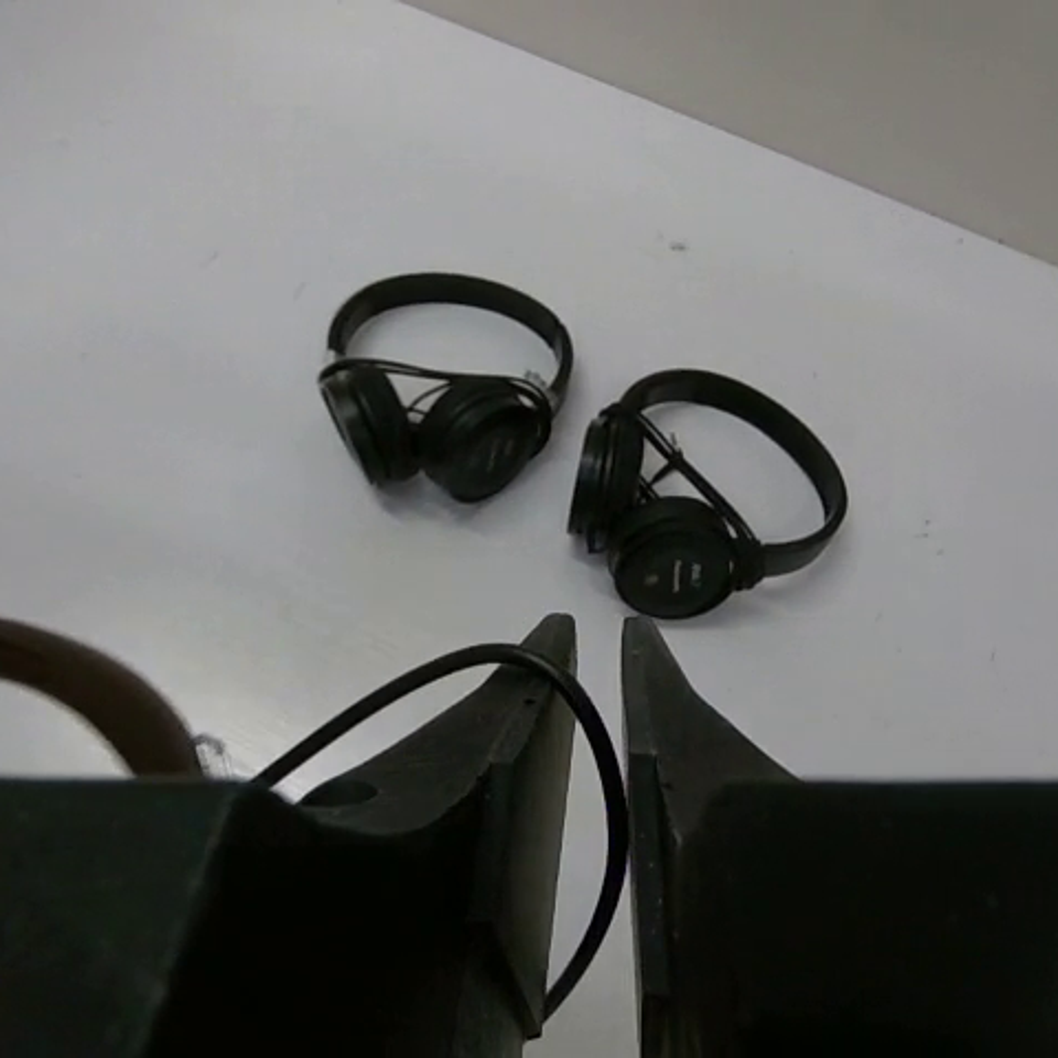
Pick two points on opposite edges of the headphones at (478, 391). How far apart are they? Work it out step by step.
True span ≈ 12.9 cm
Endpoints: (334, 363), (559, 408)
Apparent span = √((559 − 334)² + (408 − 363)²) = 229 px
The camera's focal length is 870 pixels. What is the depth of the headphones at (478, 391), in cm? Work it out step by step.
Distance from the camera = focal length × true span ÷ apparent span = 870 × 12.9 ÷ 229 = 49.0 cm
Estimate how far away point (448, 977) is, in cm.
7.7
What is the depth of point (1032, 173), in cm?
63.1
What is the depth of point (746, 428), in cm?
56.0
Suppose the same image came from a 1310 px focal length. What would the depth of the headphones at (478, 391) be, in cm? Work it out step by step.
Distance from the camera = focal length × true span ÷ apparent span = 1310 × 12.9 ÷ 229 = 73.8 cm
